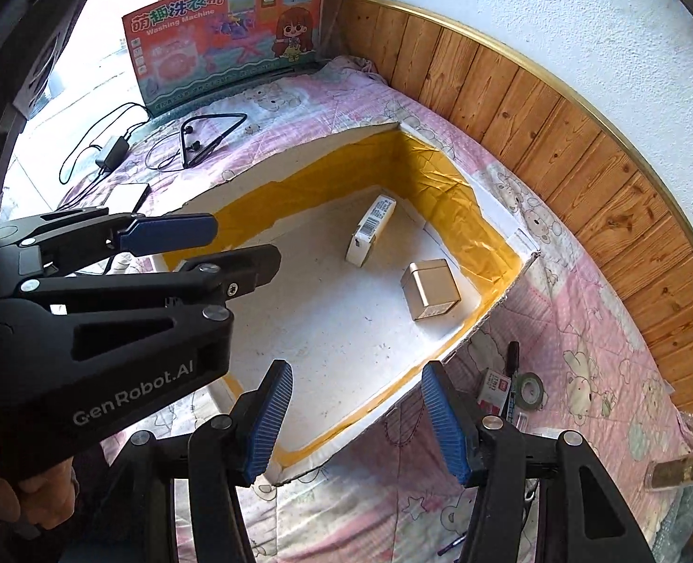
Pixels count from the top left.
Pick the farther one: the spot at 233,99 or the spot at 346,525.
The farther one is the spot at 233,99.
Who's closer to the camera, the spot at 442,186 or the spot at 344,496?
Going with the spot at 344,496.
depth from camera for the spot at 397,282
Around 0.339 m.
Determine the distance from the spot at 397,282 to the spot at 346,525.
About 0.276 m apart.
